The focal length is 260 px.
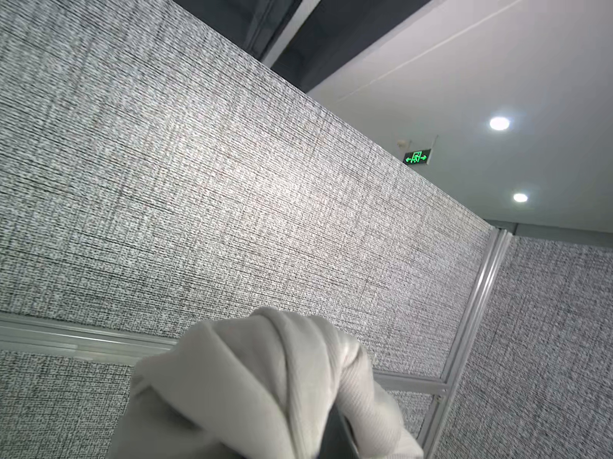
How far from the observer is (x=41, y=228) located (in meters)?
0.338

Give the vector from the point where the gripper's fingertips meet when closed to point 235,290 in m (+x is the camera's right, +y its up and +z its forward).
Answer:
(-0.128, -0.055, 0.379)

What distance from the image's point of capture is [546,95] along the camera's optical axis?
169.9 cm

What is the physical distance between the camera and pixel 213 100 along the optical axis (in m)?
0.408

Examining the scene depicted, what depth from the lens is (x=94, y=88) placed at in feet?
1.125

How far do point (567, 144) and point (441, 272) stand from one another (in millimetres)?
2204

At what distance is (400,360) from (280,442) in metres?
0.746

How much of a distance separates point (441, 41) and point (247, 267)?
1.842 meters

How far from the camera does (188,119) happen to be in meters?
0.396

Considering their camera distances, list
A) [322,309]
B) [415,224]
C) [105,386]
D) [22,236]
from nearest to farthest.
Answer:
[22,236] → [105,386] → [322,309] → [415,224]

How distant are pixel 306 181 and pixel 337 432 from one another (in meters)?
0.448

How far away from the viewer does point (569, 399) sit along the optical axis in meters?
0.585

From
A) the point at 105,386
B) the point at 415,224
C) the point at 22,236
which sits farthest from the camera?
the point at 415,224

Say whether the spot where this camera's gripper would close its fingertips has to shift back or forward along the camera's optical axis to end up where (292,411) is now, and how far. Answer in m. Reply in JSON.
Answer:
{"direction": "back", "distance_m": 0.022}

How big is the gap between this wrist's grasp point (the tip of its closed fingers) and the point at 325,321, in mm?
23

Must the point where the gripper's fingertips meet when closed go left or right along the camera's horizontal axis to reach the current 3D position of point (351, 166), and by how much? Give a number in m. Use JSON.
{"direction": "right", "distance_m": 0.099}

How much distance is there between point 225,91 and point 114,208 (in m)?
0.239

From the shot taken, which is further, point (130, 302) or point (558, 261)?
point (558, 261)

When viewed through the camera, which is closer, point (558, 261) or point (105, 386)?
point (105, 386)

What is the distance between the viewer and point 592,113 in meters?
1.716

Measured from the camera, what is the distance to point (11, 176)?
1.045 feet

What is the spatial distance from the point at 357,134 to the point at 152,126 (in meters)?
0.376

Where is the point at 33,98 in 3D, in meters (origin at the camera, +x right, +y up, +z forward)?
(-0.346, 0.154, 0.318)

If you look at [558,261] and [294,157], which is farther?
[558,261]

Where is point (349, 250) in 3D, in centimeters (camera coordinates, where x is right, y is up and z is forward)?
(9.7, -4.5, 57.6)

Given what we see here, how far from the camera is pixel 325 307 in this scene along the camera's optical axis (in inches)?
22.39

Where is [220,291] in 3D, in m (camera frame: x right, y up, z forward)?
(-0.155, -0.106, 0.459)
